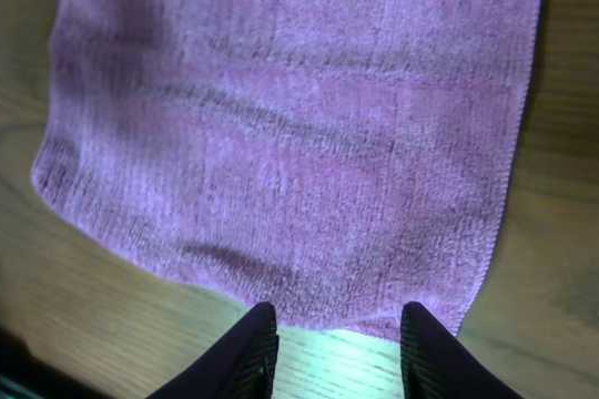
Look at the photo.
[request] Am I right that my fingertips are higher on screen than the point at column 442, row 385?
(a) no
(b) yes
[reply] (b)
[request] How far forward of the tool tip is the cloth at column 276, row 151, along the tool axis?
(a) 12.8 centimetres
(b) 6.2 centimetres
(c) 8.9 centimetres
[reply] (a)
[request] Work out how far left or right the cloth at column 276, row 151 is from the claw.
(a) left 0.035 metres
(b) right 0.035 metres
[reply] (a)
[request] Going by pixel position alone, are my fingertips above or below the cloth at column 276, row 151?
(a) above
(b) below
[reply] (b)
